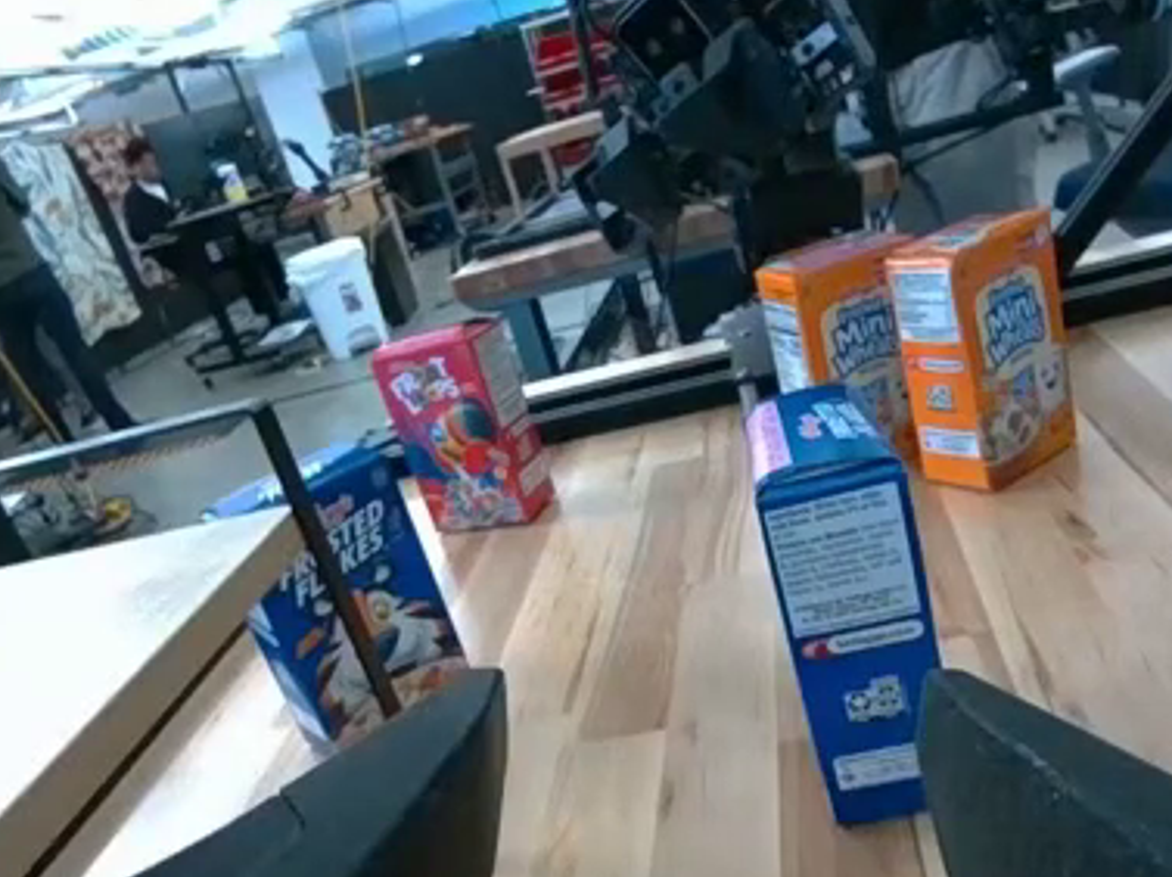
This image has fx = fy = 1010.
To get the blue box located at column 831, row 492 more centred, should the arm rotate the camera a bit right?
Answer:
yes
Which way should the gripper drift, right or left, to steer clear of the blue box located at column 831, row 492?
Answer:
left
Does the right side of the frame lie nearer to the orange cereal box located at column 977, row 296 than the left side does?
Answer:
yes
